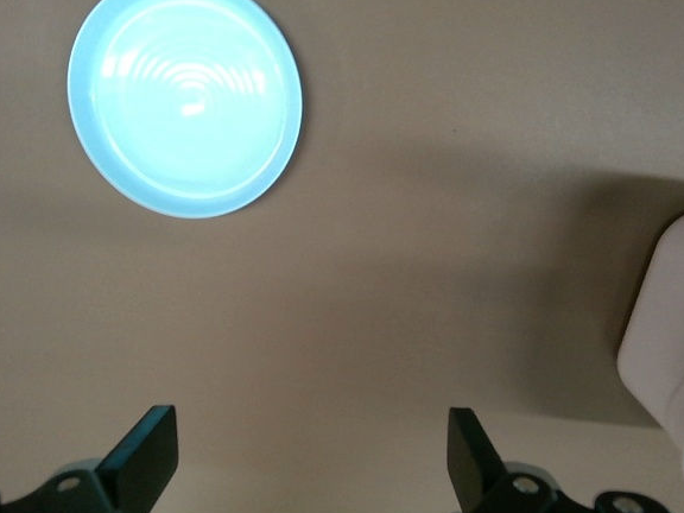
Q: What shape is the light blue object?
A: The light blue object is round.
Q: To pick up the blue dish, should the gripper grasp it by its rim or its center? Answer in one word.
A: Rim
Q: From where this photo was taken, how far away is the spot at (222, 54) (cm)?
A: 36.8 cm.
Q: Check if the spot at (498, 309) is closer to camera than the blue plate @ (185, 93). True or false?
A: False.
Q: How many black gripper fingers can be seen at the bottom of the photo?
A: There are two black gripper fingers.
